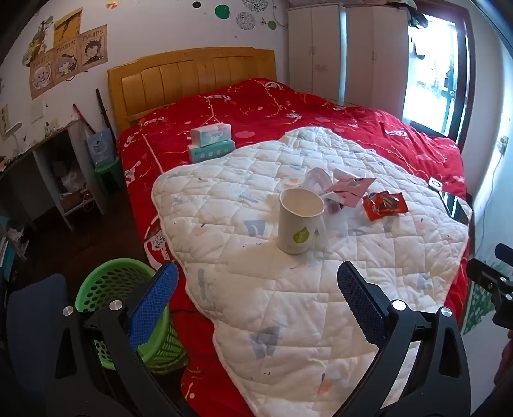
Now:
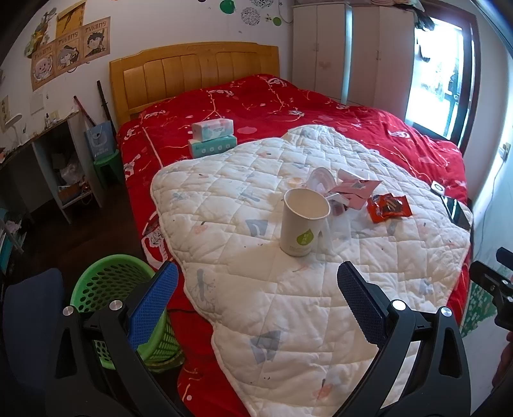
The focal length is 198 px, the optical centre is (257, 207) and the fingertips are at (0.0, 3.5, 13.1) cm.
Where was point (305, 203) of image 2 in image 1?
[300, 202]
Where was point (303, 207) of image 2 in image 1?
[298, 206]
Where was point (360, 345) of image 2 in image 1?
[359, 341]
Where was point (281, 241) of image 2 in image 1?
[278, 240]
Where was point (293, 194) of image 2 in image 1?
[288, 194]
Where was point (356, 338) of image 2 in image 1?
[355, 334]
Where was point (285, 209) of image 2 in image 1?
[281, 209]
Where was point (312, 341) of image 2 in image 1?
[311, 336]
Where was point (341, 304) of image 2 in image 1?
[338, 300]
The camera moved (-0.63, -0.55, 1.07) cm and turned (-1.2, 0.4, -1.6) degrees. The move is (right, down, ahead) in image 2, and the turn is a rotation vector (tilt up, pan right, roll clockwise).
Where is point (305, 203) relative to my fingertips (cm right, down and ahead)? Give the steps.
In image 1: (300, 202)
Lens distortion: small
With the camera's turn undone = (300, 202) rotated by (1.2, -0.4, 1.6) degrees = (299, 199)
Shift in x = 299 - 305 = -6 px, too small to triangulate
Depth ≈ 28.5 cm
Right of the camera = (x - centre x) × depth / focal length = (305 - 257) × 28.5 / 198 = 6.9 cm
Down from the camera = (y - centre y) × depth / focal length = (203 - 207) × 28.5 / 198 = -0.6 cm
Offset = (right, down, depth) - fingertips = (6.9, -0.6, 28.5) - (0.0, 3.5, 13.1) = (6.9, -4.1, 15.4) cm
Between the fingers? no
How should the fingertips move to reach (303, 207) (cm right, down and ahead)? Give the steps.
In image 1: (298, 206)
Lens distortion: small
With the camera's turn undone = (298, 206) rotated by (1.2, -0.4, 1.6) degrees = (297, 203)
Shift in x = 297 - 303 = -6 px, too small to triangulate
Depth ≈ 28.4 cm
Right of the camera = (x - centre x) × depth / focal length = (303 - 257) × 28.4 / 198 = 6.6 cm
Down from the camera = (y - centre y) × depth / focal length = (207 - 207) × 28.4 / 198 = 0.0 cm
Offset = (right, down, depth) - fingertips = (6.6, 0.0, 28.4) - (0.0, 3.5, 13.1) = (6.6, -3.5, 15.3) cm
Between the fingers? no
